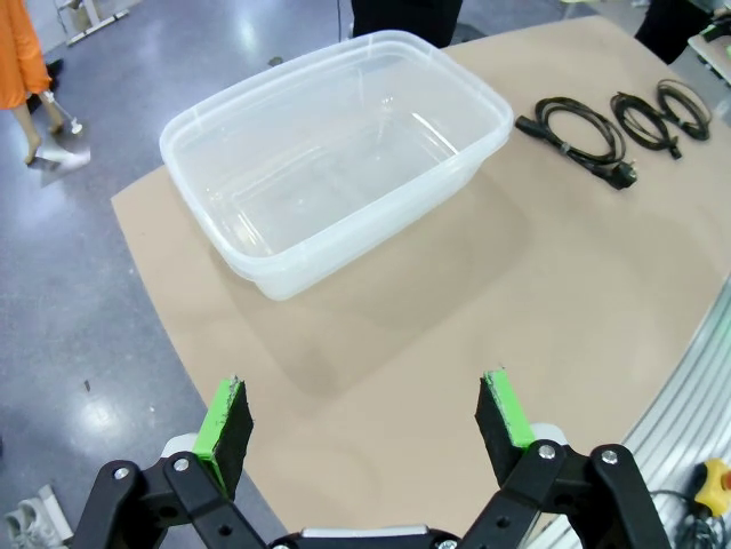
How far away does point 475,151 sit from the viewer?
1.222ft

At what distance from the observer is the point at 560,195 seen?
50.6 cm

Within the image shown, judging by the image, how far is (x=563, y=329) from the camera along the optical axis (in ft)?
1.40

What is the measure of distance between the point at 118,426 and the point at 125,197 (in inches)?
40.64

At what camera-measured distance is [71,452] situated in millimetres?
1084

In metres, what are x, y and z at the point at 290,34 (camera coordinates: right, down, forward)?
(-0.418, -1.409, 2.055)

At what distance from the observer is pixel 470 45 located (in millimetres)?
638

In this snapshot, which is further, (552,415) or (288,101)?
(288,101)

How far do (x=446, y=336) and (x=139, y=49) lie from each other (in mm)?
2594

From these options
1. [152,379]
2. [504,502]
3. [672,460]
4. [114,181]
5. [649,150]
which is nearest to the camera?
[504,502]

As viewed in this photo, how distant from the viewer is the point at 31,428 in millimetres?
1092

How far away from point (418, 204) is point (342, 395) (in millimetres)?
198

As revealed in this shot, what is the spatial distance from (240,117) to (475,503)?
1.471 feet

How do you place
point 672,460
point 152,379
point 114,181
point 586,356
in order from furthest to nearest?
point 114,181 → point 152,379 → point 672,460 → point 586,356

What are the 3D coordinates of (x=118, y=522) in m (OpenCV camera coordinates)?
(-0.056, 0.055, 0.071)

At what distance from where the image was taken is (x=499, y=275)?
0.45 meters

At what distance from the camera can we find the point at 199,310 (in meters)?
0.41

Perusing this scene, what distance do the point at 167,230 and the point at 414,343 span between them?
30.6cm

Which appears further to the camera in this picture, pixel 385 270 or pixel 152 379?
pixel 152 379

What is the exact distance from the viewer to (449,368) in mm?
400

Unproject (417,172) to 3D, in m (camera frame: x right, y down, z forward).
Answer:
(0.065, -0.134, 0.491)

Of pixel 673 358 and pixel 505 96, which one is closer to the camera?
pixel 673 358

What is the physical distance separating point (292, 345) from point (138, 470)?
0.31 m
